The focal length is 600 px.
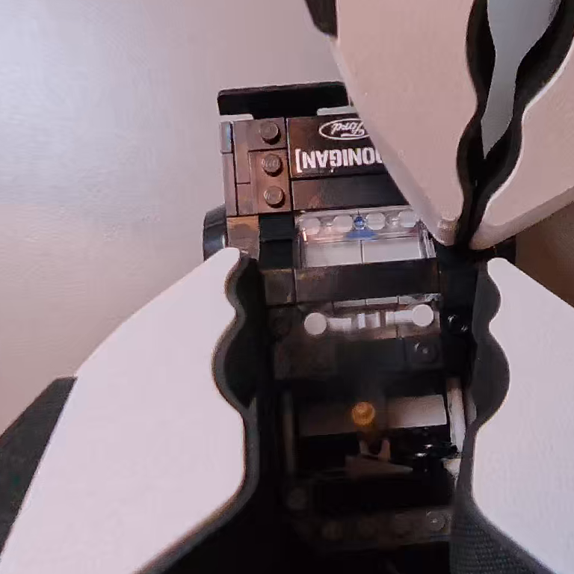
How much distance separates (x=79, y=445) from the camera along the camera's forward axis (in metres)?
0.08

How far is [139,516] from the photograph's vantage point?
0.07m

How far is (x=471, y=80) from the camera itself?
0.313 ft

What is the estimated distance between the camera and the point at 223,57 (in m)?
0.18

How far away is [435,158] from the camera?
0.355 feet

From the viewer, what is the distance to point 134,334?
104 mm
